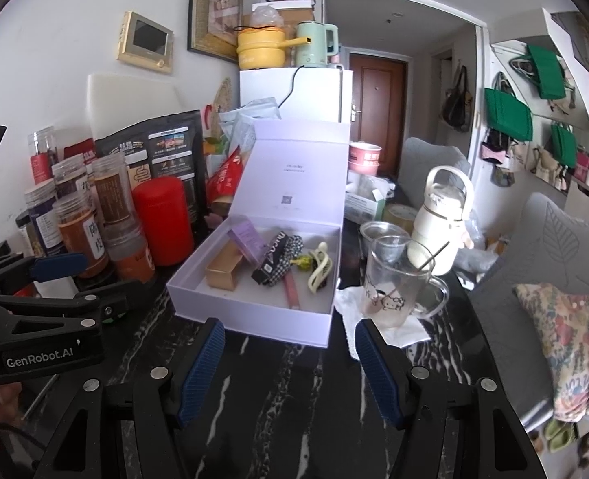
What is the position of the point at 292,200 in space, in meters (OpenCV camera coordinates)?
(-0.005, -0.075, 0.482)

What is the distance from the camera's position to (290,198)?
0.48m

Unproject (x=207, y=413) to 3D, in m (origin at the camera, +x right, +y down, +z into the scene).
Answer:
(-0.092, 0.183, 0.207)

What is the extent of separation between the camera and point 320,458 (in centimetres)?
17.0

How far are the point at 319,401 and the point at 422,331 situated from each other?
17.9 centimetres

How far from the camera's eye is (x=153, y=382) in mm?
66

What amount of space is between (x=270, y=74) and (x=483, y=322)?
1.17 m

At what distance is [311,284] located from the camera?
0.35 metres

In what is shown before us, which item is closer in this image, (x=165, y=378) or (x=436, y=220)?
(x=165, y=378)

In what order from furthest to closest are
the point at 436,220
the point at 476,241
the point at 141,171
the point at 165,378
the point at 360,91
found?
the point at 360,91, the point at 476,241, the point at 141,171, the point at 436,220, the point at 165,378

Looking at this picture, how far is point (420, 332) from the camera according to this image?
305 millimetres

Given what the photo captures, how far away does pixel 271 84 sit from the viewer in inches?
37.72

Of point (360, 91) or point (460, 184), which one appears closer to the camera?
point (460, 184)

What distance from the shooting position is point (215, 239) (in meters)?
0.43

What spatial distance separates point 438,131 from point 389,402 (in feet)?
10.37

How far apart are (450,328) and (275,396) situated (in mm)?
272

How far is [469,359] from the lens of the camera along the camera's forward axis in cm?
25.7

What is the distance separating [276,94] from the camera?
38.52 inches

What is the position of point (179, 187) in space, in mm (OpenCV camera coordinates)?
(-199, -94, 400)

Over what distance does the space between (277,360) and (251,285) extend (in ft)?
0.47

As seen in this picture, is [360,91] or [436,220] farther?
[360,91]

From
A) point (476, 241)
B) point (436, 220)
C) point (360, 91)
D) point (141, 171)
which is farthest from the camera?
point (360, 91)

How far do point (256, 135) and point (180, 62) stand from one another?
459 mm
